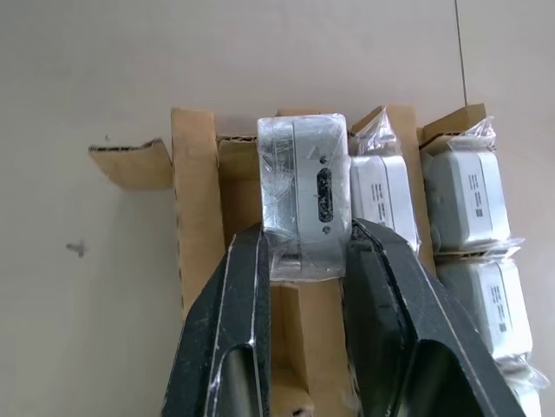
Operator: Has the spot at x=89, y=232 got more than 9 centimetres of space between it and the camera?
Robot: yes
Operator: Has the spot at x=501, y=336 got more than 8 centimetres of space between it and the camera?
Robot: yes
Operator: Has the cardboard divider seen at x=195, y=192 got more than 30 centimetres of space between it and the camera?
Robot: no
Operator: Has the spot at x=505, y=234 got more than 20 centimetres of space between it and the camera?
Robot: no
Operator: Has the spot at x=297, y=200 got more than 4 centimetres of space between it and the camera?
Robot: yes
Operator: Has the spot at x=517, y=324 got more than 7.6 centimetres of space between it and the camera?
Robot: yes
